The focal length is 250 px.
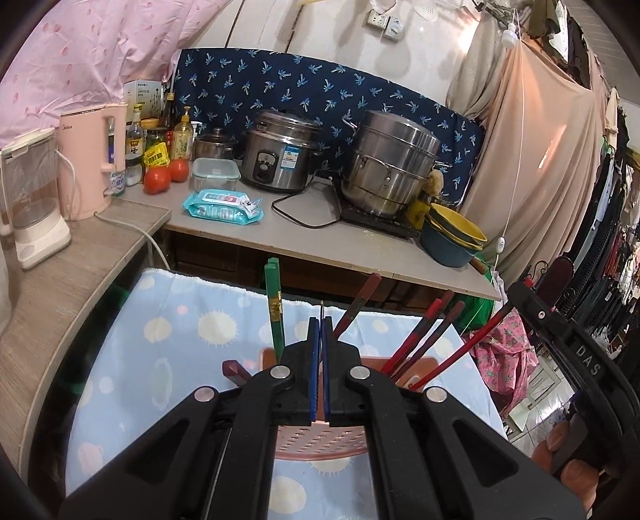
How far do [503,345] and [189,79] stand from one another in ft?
5.925

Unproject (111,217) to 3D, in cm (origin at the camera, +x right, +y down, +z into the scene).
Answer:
(-46.1, -9.3, 39.0)

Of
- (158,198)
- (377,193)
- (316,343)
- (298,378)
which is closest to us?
(298,378)

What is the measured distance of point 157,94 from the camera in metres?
0.689

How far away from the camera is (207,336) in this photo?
0.319m

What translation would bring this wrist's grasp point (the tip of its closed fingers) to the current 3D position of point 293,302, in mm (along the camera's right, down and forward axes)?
(-48, 42, 310)

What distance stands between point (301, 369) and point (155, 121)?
1.028m

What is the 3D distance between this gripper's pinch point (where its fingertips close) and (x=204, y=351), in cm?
25.0

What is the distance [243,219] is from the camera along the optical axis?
570 millimetres

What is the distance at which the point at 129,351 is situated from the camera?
0.796ft

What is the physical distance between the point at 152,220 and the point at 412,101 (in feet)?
3.448

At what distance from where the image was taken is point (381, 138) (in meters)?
0.646

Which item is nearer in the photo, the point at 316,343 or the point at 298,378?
the point at 298,378

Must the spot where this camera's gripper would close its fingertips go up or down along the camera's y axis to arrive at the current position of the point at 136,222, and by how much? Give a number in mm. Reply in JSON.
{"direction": "up", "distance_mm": 114}

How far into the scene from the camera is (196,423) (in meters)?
0.051

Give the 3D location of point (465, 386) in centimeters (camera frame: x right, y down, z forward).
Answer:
(29.0, 25.3, 38.2)

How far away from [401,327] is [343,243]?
0.913 ft

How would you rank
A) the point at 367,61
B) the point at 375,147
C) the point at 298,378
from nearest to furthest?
1. the point at 298,378
2. the point at 375,147
3. the point at 367,61

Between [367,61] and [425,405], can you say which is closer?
[425,405]

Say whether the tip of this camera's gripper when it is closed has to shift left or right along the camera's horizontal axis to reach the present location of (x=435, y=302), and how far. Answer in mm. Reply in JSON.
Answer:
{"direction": "right", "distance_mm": 110}

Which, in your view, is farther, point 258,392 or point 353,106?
point 353,106

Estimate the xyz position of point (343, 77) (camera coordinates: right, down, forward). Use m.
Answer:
(0.090, -0.737, 0.791)

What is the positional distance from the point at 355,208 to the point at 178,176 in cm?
57.9

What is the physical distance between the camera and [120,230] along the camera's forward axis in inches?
14.56

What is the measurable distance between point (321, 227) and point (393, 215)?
26.6 cm

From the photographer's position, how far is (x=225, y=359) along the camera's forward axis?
301 millimetres

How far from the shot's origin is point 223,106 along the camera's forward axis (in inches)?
33.50
